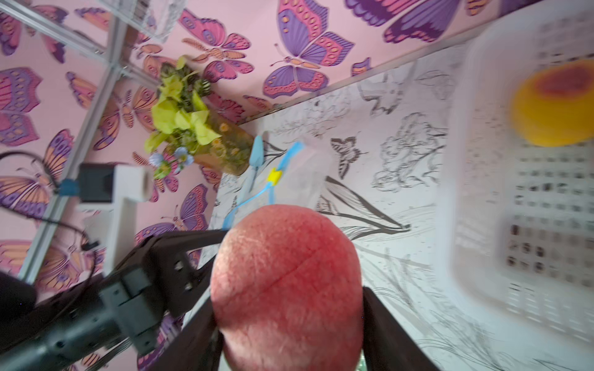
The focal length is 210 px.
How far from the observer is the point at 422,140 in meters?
0.324

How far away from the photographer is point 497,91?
0.697 ft

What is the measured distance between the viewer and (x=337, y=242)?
0.078 metres

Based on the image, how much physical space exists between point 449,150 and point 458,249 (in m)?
0.087

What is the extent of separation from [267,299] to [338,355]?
0.031 meters

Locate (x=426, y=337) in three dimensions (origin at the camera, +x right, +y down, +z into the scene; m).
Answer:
(0.168, 0.180, 0.259)

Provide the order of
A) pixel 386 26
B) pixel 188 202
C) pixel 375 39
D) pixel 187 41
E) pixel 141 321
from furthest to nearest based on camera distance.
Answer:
pixel 188 202, pixel 187 41, pixel 375 39, pixel 386 26, pixel 141 321

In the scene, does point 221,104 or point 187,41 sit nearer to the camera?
point 187,41

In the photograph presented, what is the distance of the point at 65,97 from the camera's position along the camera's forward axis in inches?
22.04

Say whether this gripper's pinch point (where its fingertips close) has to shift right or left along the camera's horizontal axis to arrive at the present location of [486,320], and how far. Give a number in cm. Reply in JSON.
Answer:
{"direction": "right", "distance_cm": 14.7}

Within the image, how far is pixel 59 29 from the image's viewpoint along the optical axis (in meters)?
0.532

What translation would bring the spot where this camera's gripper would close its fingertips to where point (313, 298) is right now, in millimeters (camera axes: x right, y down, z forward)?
(7, -14, -25)

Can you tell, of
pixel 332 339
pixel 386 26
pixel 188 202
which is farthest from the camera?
pixel 188 202

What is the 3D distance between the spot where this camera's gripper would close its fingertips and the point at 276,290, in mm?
29

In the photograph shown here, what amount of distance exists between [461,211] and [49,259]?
861 mm

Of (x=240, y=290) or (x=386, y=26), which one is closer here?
(x=240, y=290)

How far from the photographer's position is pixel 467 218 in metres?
0.189

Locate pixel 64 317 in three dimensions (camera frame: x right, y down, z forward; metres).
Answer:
(-0.176, 0.098, 0.162)

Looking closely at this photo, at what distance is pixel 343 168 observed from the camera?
1.354ft

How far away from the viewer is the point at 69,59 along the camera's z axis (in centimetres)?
56.5

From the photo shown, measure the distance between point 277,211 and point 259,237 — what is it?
0.012m

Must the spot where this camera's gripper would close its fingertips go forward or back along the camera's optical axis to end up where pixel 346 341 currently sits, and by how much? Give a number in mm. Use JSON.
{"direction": "back", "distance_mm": 22}

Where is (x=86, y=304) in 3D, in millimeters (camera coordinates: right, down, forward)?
(-164, 91, 166)

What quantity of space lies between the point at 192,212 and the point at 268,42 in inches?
24.20

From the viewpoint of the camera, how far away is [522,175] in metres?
0.236

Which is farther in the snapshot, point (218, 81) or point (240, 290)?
point (218, 81)

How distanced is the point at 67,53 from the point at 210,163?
46.2 cm
